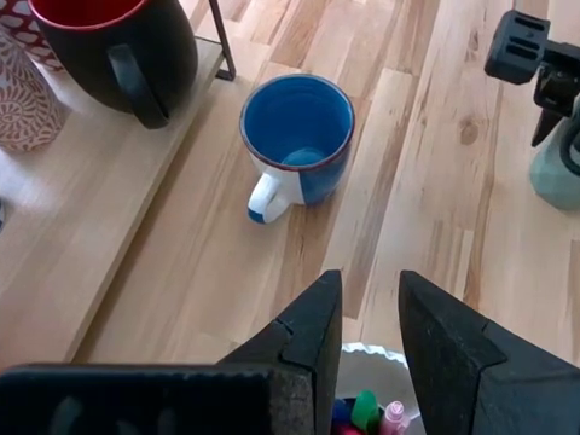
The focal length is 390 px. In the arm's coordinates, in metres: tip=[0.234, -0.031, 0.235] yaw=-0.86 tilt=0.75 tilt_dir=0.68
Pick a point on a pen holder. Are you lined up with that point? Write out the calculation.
Pen holder: at (373, 370)
Going straight down, the gripper lands at: (343, 355)
Offset right in the picture ≈ 0.013 m
Offset up in the picture ≈ -0.017 m
Picture right, in the arm's axes = (cos(yaw), sin(yaw)) = (cos(-0.86), sin(-0.86)) = (0.652, -0.758)
Picture up, in the arm's axes = (-sin(yaw), cos(yaw)) = (0.758, 0.652)
Move = offset right × picture right + offset up × picture up = 0.013 × (0.652, -0.758) + (-0.017) × (0.758, 0.652) = (-0.004, -0.021) m
Goal = tip + move = (0.234, -0.031) + (-0.004, -0.021) = (0.230, -0.052) m
Distance to move = √((-0.004)² + (-0.021)²) = 0.021 m
Lined up (within 0.02 m)? 0.021 ≥ 0.02, so no
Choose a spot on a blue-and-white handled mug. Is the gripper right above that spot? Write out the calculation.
Blue-and-white handled mug: at (297, 119)
Going straight down, the gripper lands at: (343, 355)
Offset right in the picture ≈ -0.043 m
Offset up in the picture ≈ 0.194 m
Picture right, in the arm's axes = (cos(yaw), sin(yaw)) = (cos(-0.86), sin(-0.86)) = (0.652, -0.758)
Picture up, in the arm's axes = (-sin(yaw), cos(yaw)) = (0.758, 0.652)
Move = offset right × picture right + offset up × picture up = -0.043 × (0.652, -0.758) + 0.194 × (0.758, 0.652) = (0.119, 0.159) m
Goal = tip + move = (0.234, -0.031) + (0.119, 0.159) = (0.353, 0.128) m
Distance to move = √(0.119² + 0.159²) = 0.199 m
Lined up (within 0.02 m)? 0.199 ≥ 0.02, so no
